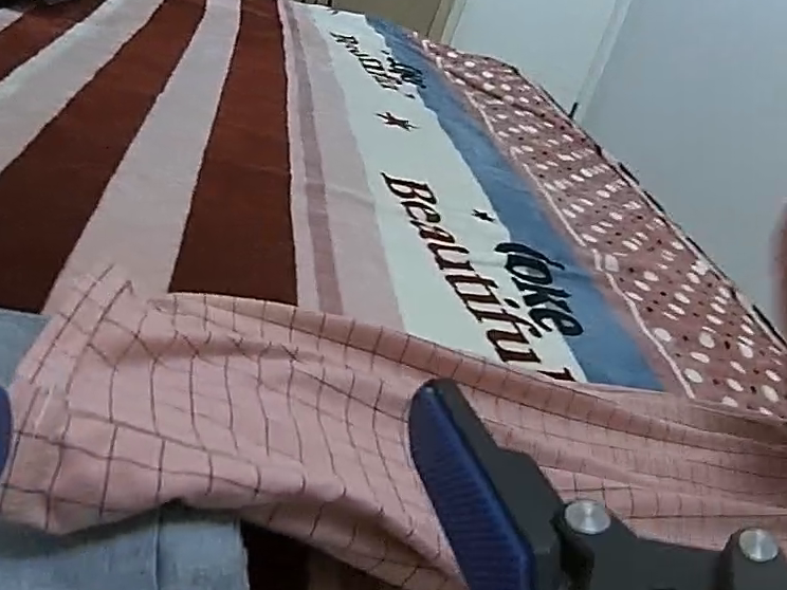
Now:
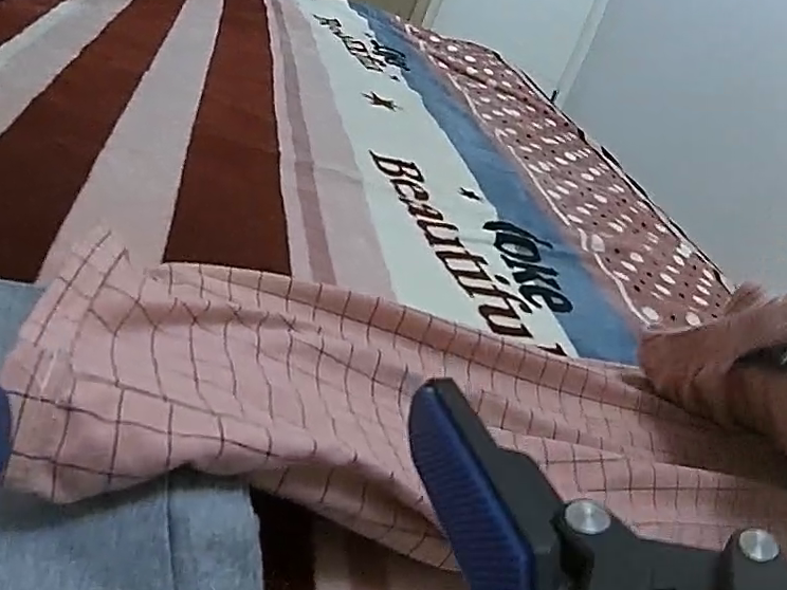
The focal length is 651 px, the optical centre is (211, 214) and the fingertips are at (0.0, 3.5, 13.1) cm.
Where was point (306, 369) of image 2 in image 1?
[306, 400]
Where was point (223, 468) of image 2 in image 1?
[214, 504]
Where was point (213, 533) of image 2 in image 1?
[198, 568]
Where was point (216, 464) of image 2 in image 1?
[205, 500]
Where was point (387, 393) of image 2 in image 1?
[389, 423]
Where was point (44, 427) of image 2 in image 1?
[39, 462]
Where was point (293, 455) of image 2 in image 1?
[283, 491]
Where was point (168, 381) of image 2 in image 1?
[163, 416]
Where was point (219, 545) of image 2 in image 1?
[204, 579]
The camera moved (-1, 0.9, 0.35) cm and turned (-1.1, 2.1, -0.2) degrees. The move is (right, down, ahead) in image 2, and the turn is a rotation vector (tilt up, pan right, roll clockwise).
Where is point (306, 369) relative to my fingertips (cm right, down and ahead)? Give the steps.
Match in image 1: (306, 400)
Lens distortion: small
Corrected for the turn = (306, 400) rotated by (1.1, -2.1, 0.2) degrees = (281, 386)
Disparity in x = 281 - 306 = -25 px
Pixels from centre = 281 - 211 = 70 px
Depth = (focal length * move right - pixels from centre * move ahead) / disparity = (651 * (-1) - 70 * 0.35) / (-25) = (-651 - 24.5) / (-25) = -675.5 / (-25) = 27.0 cm
Right of the camera ≈ 4.0 cm
Down from the camera ≈ 6.6 cm
From the fingertips = (right, down, depth) - fingertips = (4.0, 6.6, 27.0) - (0.0, 3.5, 13.1) = (4.0, 3.1, 13.9) cm
Between the fingers? no
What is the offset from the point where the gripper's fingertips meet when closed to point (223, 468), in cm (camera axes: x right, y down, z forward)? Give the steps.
Match in image 1: (214, 504)
Lens distortion: noticeable, but triangulation still works here
Corrected for the turn = (214, 504) rotated by (1.1, -2.1, 0.2) degrees = (189, 489)
Disparity in x = 189 - 223 = -34 px
Pixels from centre = 189 - 211 = -22 px
Depth = (focal length * move right - pixels from centre * move ahead) / disparity = (651 * (-1) - (-22) * 0.35) / (-34) = (-651 - (-7.7)) / (-34) = -643.3 / (-34) = 18.9 cm
Right of the camera ≈ 0.4 cm
Down from the camera ≈ 7.8 cm
From the fingertips = (right, down, depth) - fingertips = (0.4, 7.8, 18.9) - (0.0, 3.5, 13.1) = (0.4, 4.3, 5.8) cm
Between the fingers? no
